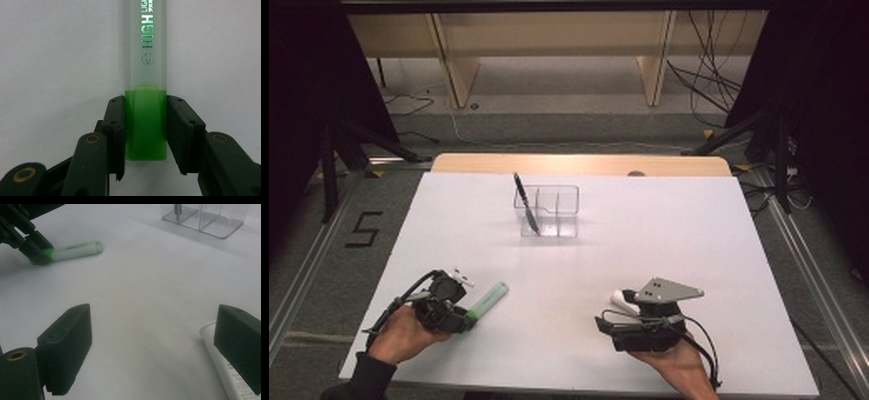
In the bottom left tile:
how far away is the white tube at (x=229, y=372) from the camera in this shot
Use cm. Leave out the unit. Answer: 12.5
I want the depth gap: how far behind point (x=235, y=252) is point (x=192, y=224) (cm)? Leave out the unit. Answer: 4.7
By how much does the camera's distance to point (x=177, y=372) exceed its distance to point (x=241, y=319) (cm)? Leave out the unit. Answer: 7.6
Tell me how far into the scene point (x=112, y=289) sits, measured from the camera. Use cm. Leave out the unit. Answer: 23.3
